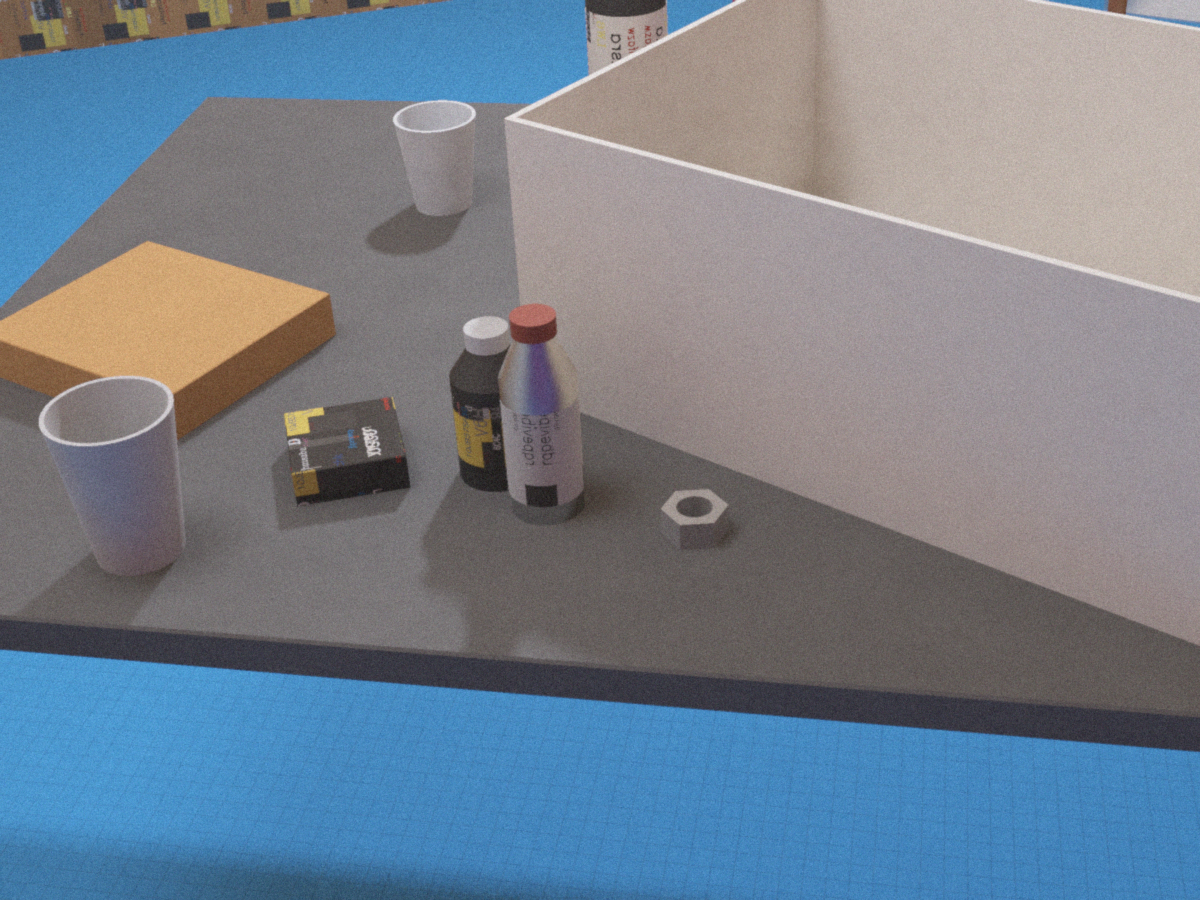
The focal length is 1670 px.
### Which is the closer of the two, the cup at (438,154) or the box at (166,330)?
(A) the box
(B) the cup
A

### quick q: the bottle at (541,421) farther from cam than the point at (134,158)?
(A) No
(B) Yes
A

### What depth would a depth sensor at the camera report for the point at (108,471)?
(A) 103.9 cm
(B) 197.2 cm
A

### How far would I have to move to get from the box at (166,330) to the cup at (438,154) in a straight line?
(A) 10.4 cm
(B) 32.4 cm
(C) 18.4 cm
B

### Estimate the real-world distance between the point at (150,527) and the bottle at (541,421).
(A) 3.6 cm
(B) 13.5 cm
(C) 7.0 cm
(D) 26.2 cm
D

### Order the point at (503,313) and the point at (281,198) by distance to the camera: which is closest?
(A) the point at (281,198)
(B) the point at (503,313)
B

